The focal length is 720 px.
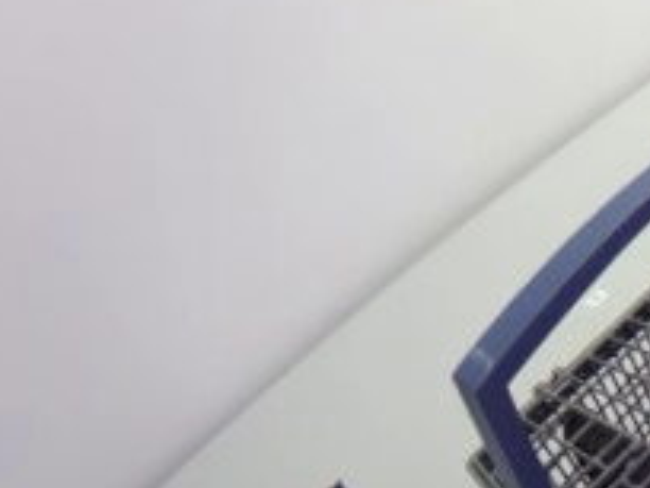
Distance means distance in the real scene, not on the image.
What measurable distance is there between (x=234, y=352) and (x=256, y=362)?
0.091ft

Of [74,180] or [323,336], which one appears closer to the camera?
[74,180]

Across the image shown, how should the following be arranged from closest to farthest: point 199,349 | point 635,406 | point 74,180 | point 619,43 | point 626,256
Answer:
point 635,406, point 626,256, point 74,180, point 199,349, point 619,43

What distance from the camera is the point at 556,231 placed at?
2.217 ft

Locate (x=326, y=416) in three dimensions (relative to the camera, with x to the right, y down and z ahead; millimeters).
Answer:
(-2, 154, 647)

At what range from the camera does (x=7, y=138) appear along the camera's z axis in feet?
2.10

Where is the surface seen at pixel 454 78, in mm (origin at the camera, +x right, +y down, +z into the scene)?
(137, -186, 787)

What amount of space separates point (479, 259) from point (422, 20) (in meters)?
0.27

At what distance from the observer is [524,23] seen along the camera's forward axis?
80.2 centimetres

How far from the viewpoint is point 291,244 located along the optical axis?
2.488ft

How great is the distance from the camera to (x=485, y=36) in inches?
31.08

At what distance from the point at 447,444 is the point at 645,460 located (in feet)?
0.90

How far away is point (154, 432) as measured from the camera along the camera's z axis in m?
0.74

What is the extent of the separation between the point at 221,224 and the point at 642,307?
0.48m

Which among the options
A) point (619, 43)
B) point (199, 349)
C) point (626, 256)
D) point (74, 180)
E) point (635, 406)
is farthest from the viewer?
point (619, 43)

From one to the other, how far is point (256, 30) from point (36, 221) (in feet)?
0.92

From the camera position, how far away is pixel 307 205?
756 millimetres

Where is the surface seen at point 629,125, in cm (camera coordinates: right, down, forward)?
(34.4, -14.3, 77.6)

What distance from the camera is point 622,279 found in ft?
1.82

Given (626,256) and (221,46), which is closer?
(626,256)

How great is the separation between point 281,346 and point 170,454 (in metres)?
0.17

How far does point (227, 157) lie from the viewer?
2.361 feet
